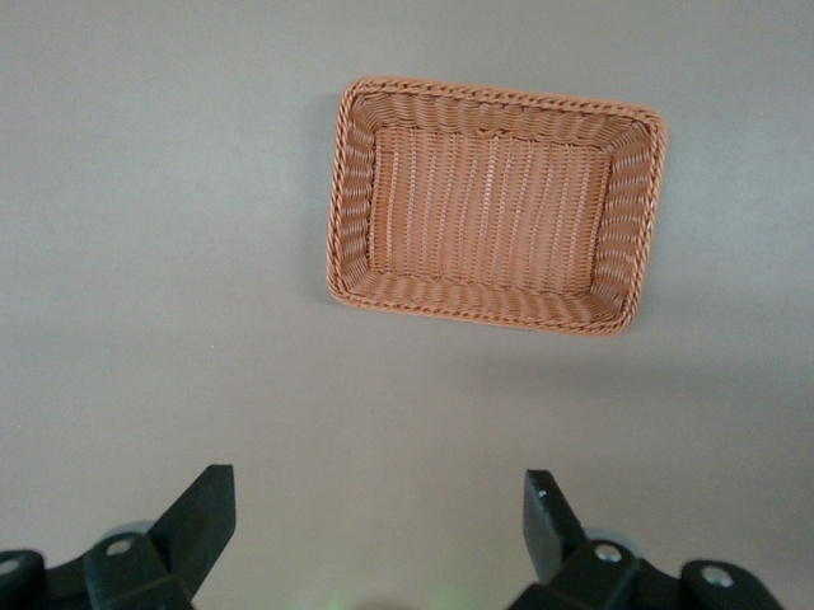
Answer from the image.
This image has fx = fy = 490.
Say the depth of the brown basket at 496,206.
58.1 centimeters
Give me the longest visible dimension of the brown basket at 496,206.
34.3 centimeters
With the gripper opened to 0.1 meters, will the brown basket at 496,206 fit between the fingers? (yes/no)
no
